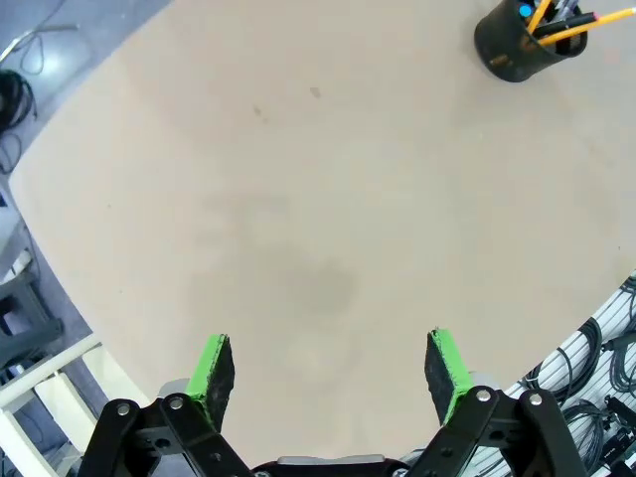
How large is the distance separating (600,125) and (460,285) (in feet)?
0.880

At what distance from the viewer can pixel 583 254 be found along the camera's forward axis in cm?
34.4

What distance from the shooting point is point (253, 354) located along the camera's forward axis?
1.207ft

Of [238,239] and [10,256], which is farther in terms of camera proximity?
[10,256]

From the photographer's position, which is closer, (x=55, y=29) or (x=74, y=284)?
(x=74, y=284)

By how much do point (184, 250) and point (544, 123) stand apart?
1.335ft

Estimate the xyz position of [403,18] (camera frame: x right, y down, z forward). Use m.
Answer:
(0.088, -0.228, 0.308)

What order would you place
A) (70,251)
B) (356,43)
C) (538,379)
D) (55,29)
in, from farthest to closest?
(55,29) > (538,379) > (70,251) > (356,43)

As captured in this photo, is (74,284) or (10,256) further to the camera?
(10,256)

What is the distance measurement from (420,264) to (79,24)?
1.592m

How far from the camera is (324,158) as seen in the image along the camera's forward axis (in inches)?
13.15

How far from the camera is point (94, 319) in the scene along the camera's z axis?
0.368 metres

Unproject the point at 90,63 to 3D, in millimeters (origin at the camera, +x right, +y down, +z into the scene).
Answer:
(-886, -705, 1084)

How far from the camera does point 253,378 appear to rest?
0.373 metres

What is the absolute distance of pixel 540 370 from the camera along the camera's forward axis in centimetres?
51.0

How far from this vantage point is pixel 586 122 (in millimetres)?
319

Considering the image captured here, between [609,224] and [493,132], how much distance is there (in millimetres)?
201

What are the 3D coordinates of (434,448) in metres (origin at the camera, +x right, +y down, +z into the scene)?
(0.028, 0.049, 0.073)

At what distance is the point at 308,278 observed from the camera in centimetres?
35.3

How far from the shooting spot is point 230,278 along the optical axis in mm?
355

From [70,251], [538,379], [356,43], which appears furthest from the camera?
[538,379]

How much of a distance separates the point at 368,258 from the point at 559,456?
0.289 m

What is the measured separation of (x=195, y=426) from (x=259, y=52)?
334 millimetres
